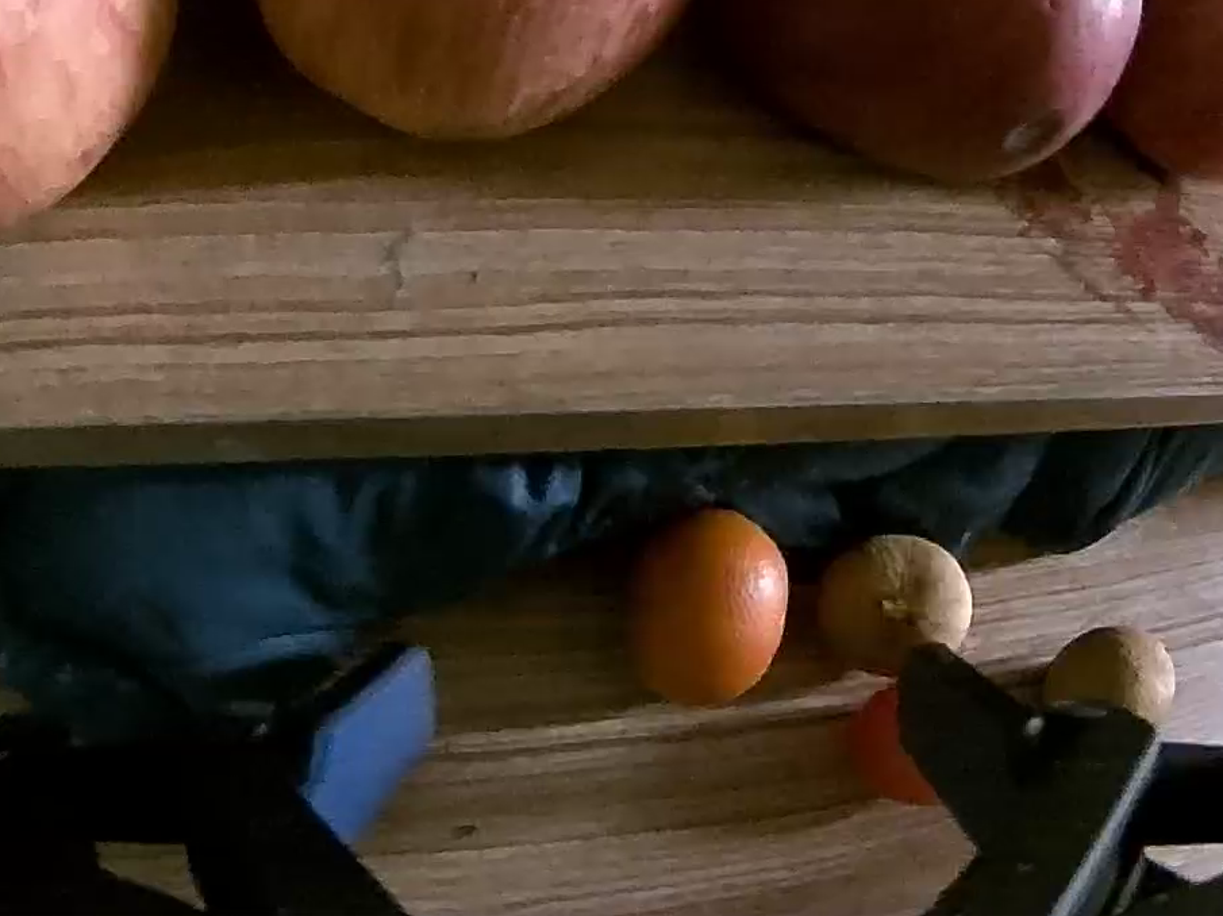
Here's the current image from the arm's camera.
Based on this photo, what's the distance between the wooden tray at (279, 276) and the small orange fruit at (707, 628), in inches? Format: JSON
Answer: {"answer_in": 3.4}
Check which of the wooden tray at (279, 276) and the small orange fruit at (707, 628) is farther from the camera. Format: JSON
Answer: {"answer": "small orange fruit"}
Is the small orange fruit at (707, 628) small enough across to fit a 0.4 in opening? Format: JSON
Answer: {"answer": false}
